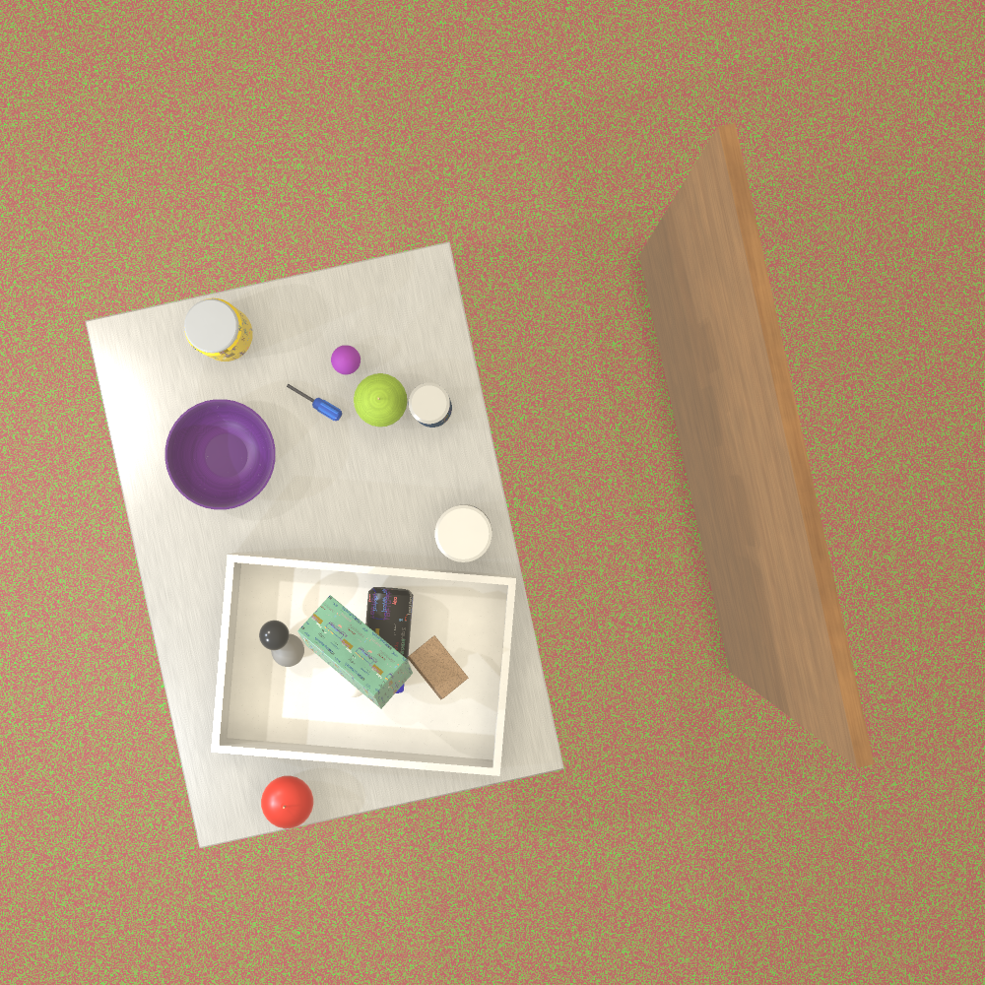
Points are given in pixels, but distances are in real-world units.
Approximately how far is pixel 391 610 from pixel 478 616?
129 millimetres

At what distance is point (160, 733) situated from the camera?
3194 mm

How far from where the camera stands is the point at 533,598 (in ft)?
10.480

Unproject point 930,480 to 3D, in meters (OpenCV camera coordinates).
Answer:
(0.771, -0.022, 3.195)

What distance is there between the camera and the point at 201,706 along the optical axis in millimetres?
2452

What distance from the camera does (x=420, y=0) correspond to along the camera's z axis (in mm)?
3195

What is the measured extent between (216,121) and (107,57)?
222mm

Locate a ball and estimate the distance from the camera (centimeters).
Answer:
(290, 652), 240.6 centimeters

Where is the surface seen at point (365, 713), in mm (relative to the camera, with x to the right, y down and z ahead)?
(-171, 298, 2449)

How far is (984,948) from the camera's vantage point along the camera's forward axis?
125.75 inches

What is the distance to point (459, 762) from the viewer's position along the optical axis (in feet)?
7.868

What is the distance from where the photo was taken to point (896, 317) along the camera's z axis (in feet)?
10.481

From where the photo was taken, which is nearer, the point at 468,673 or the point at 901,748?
the point at 468,673

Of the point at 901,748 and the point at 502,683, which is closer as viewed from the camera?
the point at 502,683

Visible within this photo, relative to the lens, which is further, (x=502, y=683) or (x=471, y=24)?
(x=471, y=24)

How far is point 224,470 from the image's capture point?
244.8cm

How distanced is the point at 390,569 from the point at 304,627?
0.458 ft

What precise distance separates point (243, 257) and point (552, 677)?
0.917 metres
